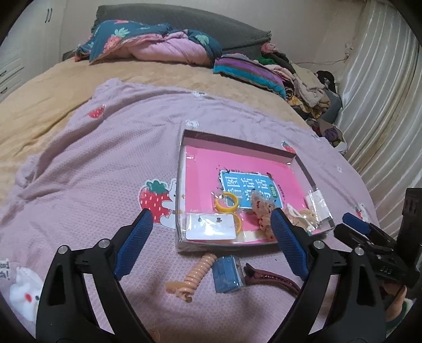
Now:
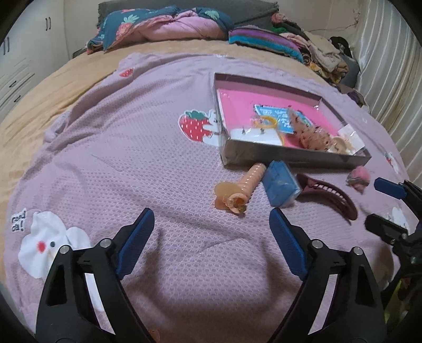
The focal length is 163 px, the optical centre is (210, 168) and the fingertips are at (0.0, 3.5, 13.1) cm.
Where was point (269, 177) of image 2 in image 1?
[217, 269]
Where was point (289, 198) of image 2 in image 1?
[233, 289]
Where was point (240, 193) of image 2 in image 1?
[187, 288]
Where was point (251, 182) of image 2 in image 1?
[198, 275]
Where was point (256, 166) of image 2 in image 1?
[207, 257]
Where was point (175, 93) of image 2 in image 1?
[140, 152]
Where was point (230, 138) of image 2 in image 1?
[181, 240]
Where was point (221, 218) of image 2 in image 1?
[171, 302]
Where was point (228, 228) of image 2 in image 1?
[176, 310]
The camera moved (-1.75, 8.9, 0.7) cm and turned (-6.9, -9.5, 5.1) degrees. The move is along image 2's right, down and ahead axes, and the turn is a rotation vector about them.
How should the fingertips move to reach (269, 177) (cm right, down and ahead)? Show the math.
Match in image 1: (217, 269)
Lens distortion: too large to triangulate
Depth ≈ 17.2 cm
Right of the camera ≈ 6.5 cm
Down from the camera ≈ 1.0 cm
From the fingertips = (right, down, depth) − fingertips = (6.5, 1.0, 17.2) − (0.0, 3.5, 13.1) = (6.5, -2.5, 4.1) cm
Would the fingertips close on that exact spot? no
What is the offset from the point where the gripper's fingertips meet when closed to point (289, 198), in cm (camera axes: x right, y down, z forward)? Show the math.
Match in image 1: (233, 289)
Lens distortion: too large to triangulate
Depth ≈ 15.1 cm
Right of the camera ≈ 8.1 cm
Down from the camera ≈ 3.1 cm
From the fingertips = (right, down, depth) − fingertips = (8.1, 3.1, 15.1) − (0.0, 3.5, 13.1) = (8.1, -0.4, 2.0) cm
Would the fingertips close on that exact spot? no
